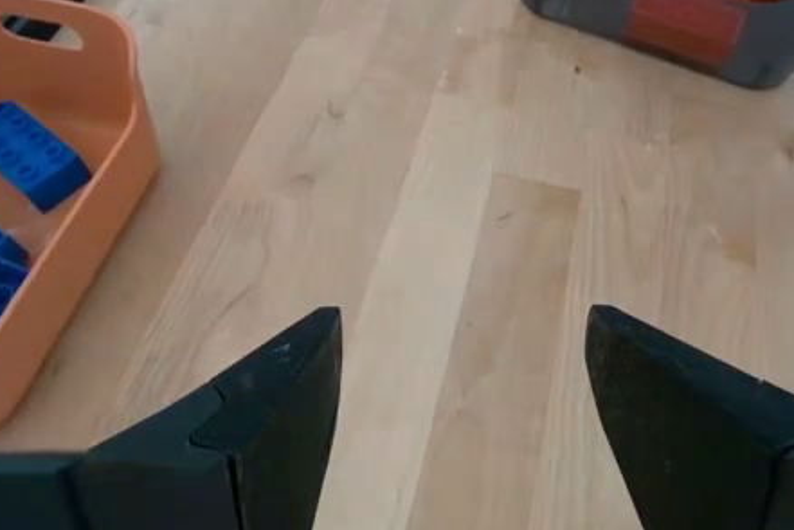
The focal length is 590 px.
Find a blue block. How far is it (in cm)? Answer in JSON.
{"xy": [35, 161], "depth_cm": 29.7}
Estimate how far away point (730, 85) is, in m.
0.359
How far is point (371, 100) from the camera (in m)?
0.350
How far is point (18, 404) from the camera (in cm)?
25.7
